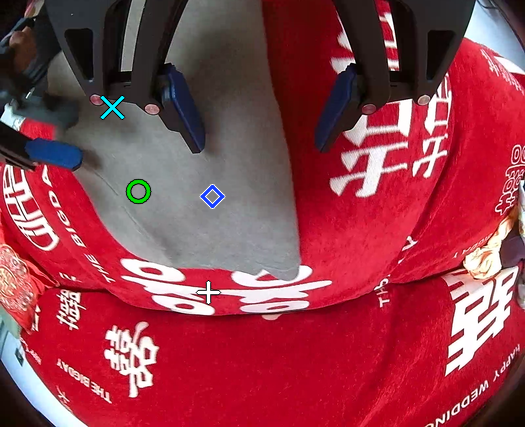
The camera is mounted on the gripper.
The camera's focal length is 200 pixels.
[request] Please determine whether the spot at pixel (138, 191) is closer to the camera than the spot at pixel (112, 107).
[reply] No
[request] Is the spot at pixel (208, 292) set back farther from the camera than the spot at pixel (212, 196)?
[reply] Yes
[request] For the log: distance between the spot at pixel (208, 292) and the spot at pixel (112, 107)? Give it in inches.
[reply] 12.5
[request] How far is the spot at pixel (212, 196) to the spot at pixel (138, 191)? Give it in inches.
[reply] 2.7
